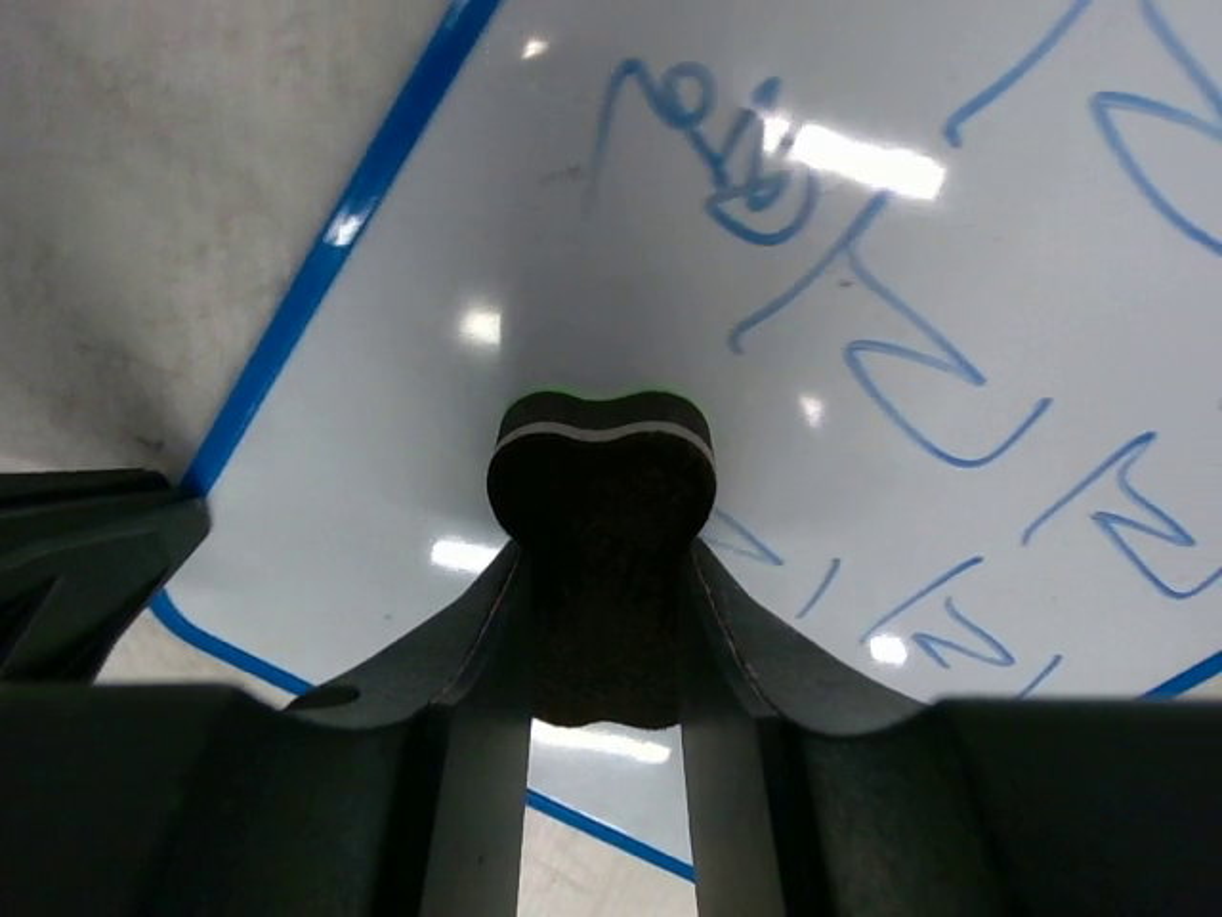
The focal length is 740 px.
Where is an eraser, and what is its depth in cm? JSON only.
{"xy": [604, 469], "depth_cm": 13.7}
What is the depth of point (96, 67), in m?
0.123
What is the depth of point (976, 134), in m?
0.117
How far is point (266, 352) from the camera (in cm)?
14.8
